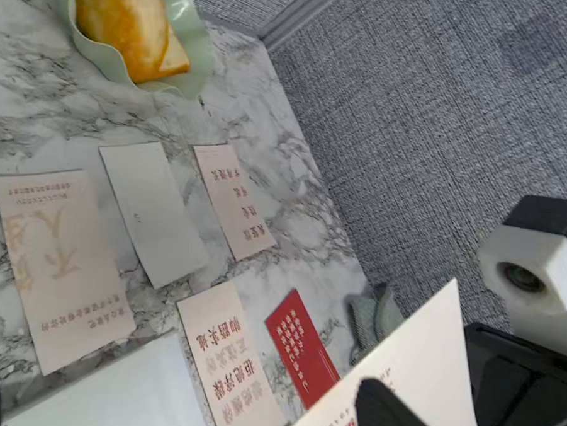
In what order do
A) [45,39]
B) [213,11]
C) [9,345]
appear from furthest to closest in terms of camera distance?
[213,11]
[45,39]
[9,345]

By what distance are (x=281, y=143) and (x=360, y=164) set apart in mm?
175

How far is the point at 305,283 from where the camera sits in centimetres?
61.7

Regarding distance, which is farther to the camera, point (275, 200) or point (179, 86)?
point (275, 200)

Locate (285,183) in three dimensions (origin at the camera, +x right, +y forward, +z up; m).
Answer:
(-0.002, 0.679, 0.044)

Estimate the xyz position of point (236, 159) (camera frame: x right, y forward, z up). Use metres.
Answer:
(-0.066, 0.587, 0.069)

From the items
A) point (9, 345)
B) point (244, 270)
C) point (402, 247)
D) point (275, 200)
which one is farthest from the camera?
point (402, 247)

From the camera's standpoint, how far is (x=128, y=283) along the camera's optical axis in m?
0.362

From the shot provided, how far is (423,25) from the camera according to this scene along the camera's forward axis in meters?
0.755

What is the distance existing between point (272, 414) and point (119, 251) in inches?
8.86

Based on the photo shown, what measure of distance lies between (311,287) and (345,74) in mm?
392

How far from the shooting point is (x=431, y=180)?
2.567ft

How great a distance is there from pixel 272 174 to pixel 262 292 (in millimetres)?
191

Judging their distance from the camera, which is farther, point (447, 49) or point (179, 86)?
point (447, 49)

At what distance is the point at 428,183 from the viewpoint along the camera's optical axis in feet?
2.578

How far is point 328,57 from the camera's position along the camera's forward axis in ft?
2.711

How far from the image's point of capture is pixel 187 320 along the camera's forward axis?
0.408 metres

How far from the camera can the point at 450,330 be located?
0.201m

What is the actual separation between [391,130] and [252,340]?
46.6 centimetres

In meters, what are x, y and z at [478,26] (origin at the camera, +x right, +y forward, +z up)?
(0.288, 0.725, 0.273)

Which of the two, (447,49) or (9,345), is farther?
(447,49)

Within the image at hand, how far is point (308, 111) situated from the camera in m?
0.853

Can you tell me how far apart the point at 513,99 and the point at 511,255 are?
56.7cm
